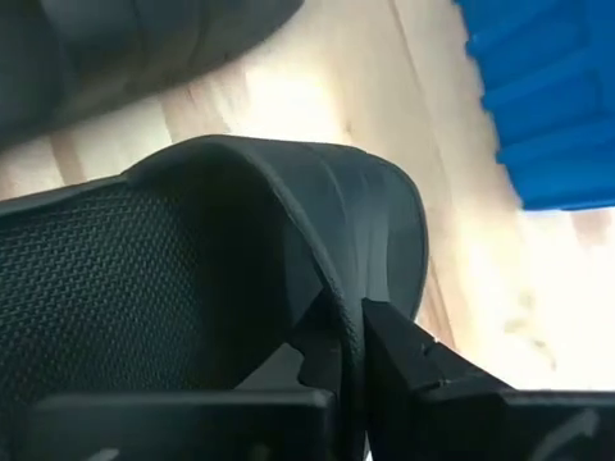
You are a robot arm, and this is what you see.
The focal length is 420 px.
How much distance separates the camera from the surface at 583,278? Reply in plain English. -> In this image, the depth of the surface at 583,278 is roughly 25.9 centimetres.
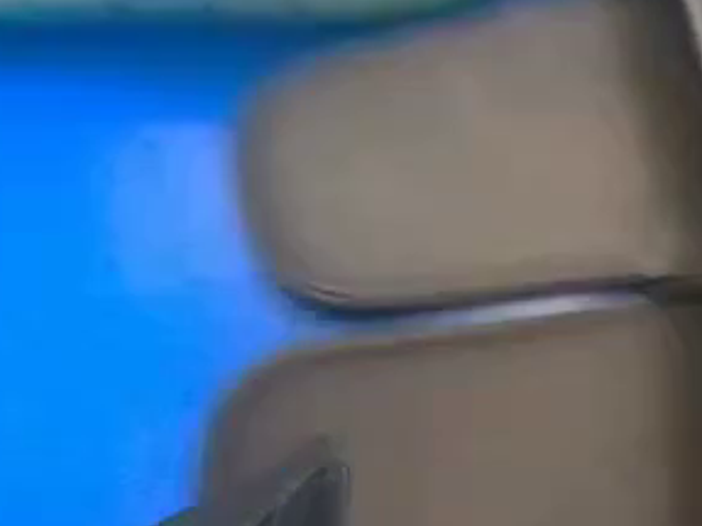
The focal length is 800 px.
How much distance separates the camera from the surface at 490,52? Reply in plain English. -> In this image, the depth of the surface at 490,52 is roughly 23.1 centimetres.
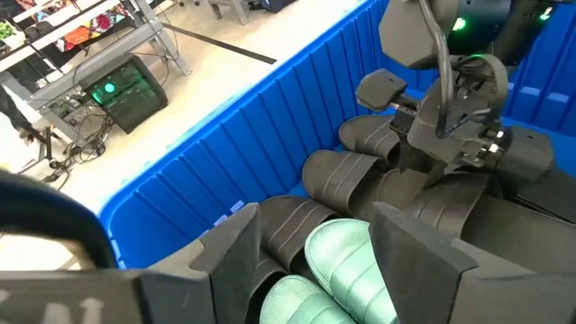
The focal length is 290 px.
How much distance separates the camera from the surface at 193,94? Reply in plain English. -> In this image, the depth of the surface at 193,94 is roughly 258.0 centimetres.
